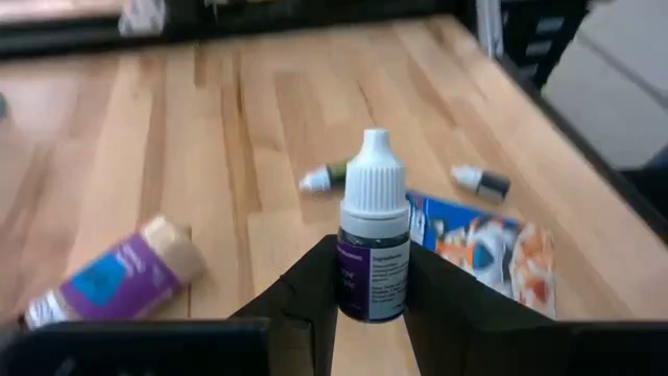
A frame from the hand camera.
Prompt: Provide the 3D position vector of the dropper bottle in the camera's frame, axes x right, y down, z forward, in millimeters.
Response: [9, 12, 81]

